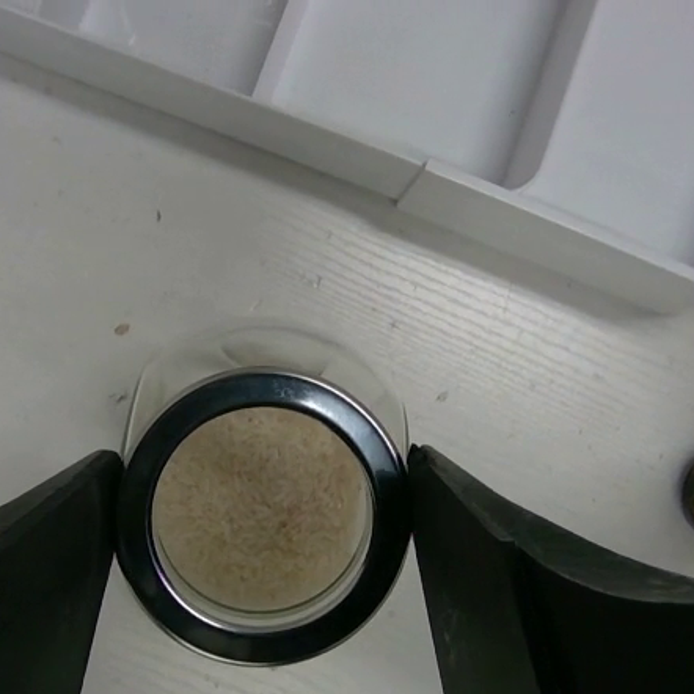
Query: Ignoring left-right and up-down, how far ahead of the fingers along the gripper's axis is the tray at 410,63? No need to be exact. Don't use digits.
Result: one hundred seventy-eight millimetres
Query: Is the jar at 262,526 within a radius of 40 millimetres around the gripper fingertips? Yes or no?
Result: yes
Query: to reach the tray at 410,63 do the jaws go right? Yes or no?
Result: yes
